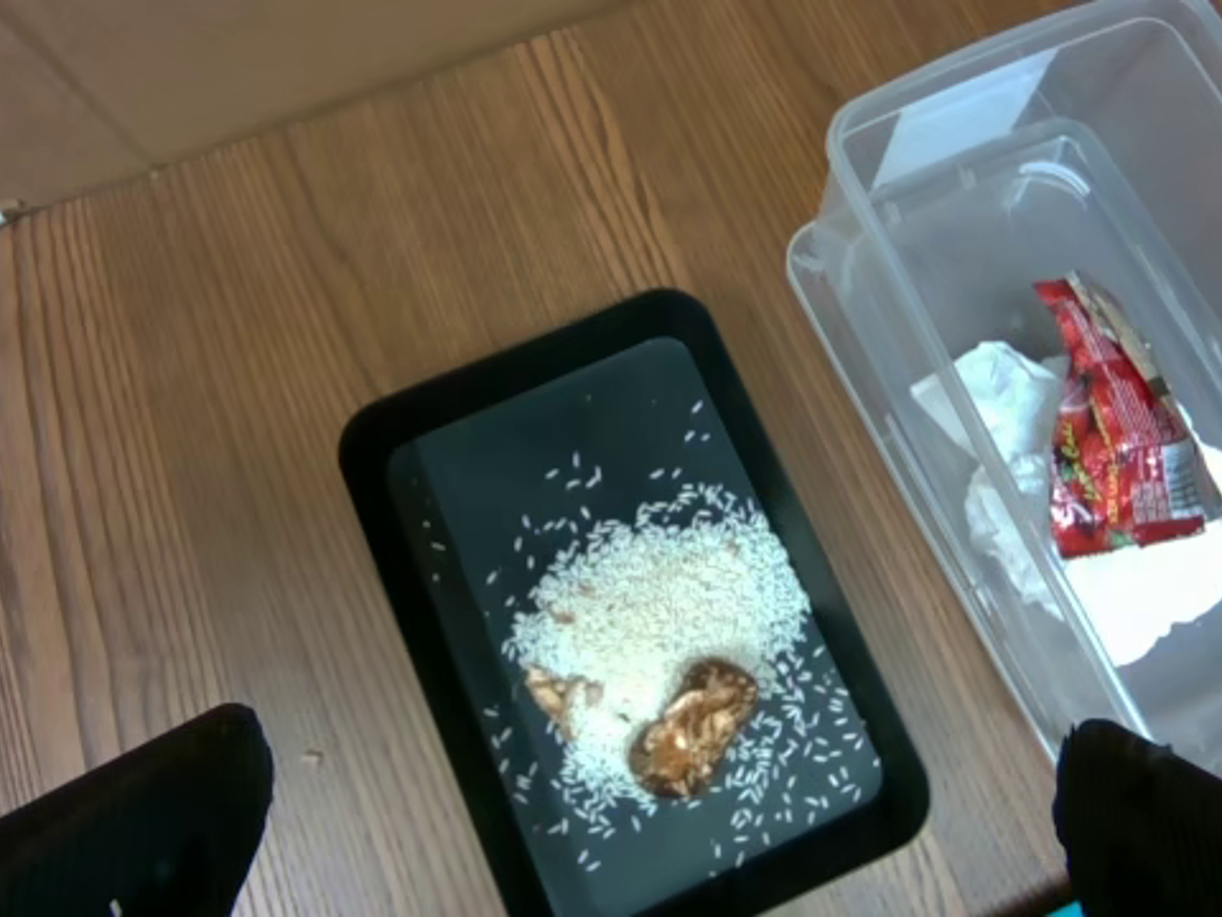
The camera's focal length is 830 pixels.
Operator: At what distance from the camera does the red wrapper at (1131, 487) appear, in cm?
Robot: about 35.9 cm
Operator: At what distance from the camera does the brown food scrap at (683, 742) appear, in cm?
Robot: about 38.1 cm
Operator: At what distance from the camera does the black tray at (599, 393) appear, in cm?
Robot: about 42.3 cm
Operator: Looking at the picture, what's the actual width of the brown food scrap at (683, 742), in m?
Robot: about 0.033 m
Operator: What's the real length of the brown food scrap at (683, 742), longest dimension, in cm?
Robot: about 6.7 cm
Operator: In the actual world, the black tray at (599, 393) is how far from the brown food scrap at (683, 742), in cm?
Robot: about 17.4 cm
